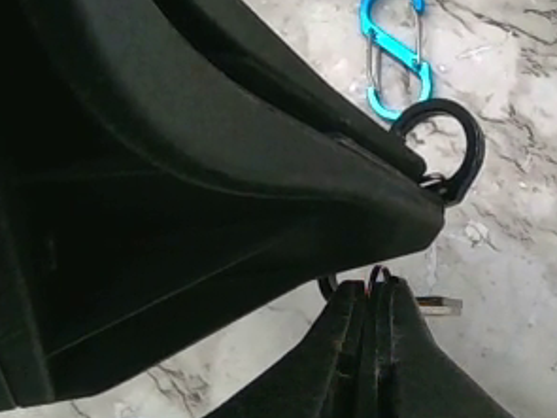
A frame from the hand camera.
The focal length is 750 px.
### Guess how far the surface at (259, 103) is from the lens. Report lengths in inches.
4.0 inches

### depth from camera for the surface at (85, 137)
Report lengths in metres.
0.082 metres

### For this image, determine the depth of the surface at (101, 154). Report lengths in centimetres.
8.3 centimetres

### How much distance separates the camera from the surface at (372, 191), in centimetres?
12.5 centimetres

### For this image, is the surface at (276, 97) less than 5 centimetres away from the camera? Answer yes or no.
no

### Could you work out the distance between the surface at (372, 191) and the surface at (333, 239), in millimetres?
18 millimetres

